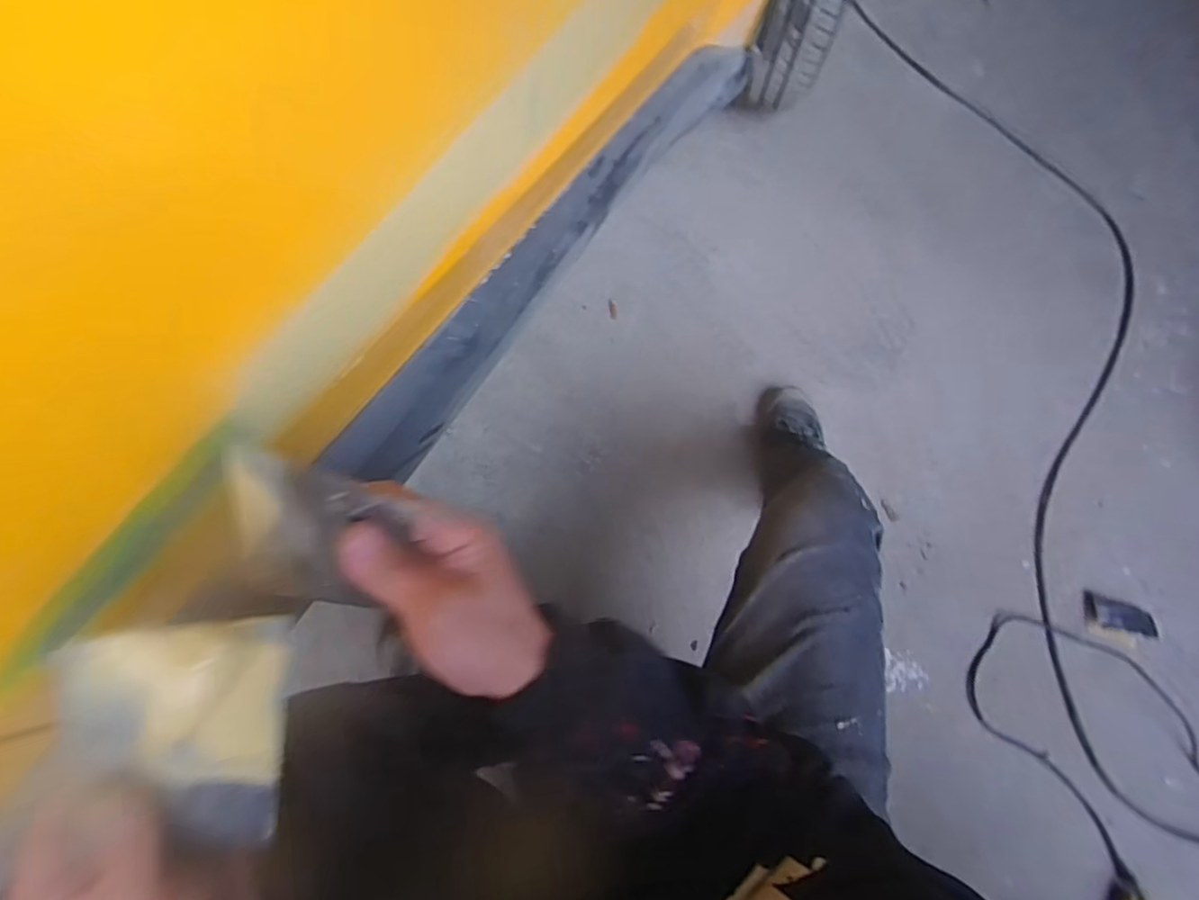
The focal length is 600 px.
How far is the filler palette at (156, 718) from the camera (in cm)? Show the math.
Edge pixels: (57, 731), (284, 731)
Real size ≈ 9.4 cm
Size in the image = 284 - 57 = 227 px
Distance = focal length × real size / size in the image = 600 × 9.4 / 227 = 24.8 cm
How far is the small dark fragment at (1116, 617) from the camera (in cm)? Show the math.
Edge pixels: (1082, 608), (1159, 633)
Real size ≈ 13.7 cm
Size in the image = √((1159 - 1082)² + (633 - 608)²) = 81 px
Distance = focal length × real size / size in the image = 600 × 13.7 / 81 = 101.5 cm
